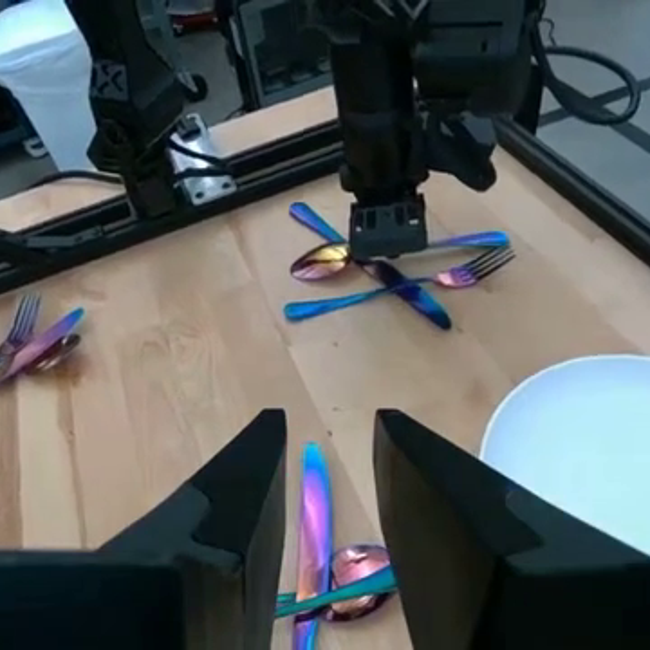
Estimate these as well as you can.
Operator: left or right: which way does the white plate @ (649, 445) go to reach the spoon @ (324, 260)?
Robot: left
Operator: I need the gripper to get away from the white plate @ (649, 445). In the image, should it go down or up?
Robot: up
